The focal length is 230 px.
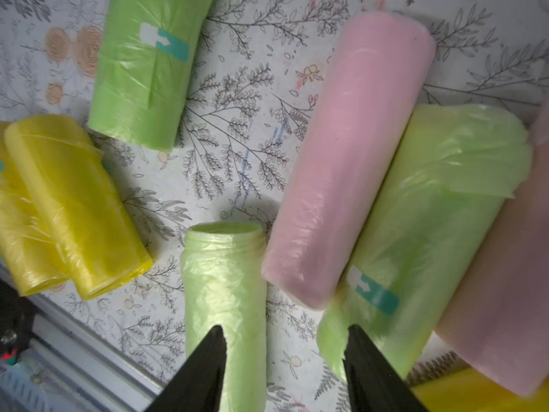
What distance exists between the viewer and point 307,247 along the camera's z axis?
122 mm

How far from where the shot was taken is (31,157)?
17.4 centimetres

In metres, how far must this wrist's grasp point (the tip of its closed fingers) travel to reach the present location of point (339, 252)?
0.049

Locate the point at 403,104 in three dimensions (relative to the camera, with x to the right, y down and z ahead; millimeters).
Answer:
(64, -46, 110)

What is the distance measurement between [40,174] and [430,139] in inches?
9.84

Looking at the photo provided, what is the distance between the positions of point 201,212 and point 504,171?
18.5cm

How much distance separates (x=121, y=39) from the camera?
141 millimetres

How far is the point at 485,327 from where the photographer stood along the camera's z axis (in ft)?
0.341

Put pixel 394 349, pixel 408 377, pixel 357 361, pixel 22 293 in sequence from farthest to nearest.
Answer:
pixel 22 293, pixel 408 377, pixel 394 349, pixel 357 361

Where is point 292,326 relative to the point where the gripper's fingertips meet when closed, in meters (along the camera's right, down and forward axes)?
(0.009, 0.036, 0.082)

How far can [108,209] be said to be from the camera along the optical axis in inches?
7.30

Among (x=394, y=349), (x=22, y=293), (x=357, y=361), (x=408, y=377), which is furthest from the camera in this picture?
(x=22, y=293)

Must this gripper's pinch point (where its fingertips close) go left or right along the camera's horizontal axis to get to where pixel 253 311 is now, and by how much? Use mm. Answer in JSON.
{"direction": "left", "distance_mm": 19}

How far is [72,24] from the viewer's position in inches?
8.21

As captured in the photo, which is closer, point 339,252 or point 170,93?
point 339,252

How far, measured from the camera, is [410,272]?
0.350 feet

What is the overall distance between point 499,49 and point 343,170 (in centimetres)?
11.4

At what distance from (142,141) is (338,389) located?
0.216 meters

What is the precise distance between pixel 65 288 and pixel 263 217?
22.6cm

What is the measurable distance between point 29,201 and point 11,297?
140mm

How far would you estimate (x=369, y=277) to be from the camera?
0.116 metres

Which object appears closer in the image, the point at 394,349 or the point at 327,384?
the point at 394,349

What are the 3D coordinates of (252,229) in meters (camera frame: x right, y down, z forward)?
(-0.014, 0.015, 0.153)

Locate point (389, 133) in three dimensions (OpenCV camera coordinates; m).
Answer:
(0.058, -0.034, 0.112)

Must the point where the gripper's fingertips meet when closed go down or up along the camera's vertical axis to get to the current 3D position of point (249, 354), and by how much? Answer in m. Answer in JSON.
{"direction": "down", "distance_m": 0.040}

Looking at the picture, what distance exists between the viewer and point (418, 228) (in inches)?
4.13

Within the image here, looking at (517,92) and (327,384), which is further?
(327,384)
